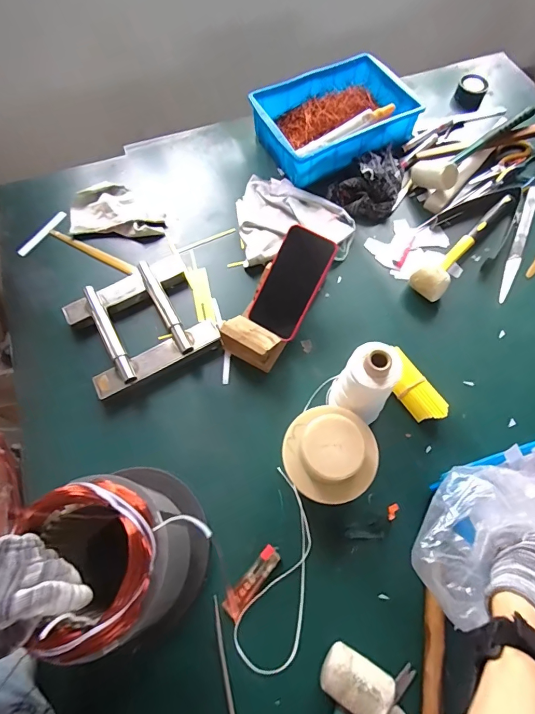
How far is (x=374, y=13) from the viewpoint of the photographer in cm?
125.8

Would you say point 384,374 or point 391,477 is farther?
point 391,477

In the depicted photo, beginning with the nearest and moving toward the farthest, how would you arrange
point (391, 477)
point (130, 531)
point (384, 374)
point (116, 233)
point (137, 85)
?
point (130, 531)
point (384, 374)
point (391, 477)
point (116, 233)
point (137, 85)

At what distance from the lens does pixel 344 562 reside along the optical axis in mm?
532

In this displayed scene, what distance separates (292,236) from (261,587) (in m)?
0.474

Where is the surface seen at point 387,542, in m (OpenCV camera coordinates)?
(0.153, 0.233, 0.530)

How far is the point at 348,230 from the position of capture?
714 millimetres

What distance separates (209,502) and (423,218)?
1.979 ft

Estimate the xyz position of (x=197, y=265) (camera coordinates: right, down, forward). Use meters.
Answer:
(-0.120, -0.160, 0.703)

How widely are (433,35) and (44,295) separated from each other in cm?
150.6

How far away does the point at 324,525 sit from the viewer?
21.49 inches

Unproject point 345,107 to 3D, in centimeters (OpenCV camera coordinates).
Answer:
(15.3, -48.7, 76.7)

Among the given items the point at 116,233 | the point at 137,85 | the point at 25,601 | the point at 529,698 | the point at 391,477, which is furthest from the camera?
the point at 137,85

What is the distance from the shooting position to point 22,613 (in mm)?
333

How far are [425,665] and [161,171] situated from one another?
2.868 ft

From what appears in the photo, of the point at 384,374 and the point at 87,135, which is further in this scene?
the point at 87,135

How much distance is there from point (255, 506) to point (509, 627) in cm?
31.2

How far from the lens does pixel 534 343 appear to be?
2.083ft

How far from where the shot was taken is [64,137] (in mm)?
1349

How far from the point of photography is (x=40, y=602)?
1.111 ft

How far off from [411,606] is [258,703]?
204mm

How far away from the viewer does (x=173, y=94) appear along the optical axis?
128.9cm

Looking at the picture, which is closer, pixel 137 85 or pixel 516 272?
pixel 516 272
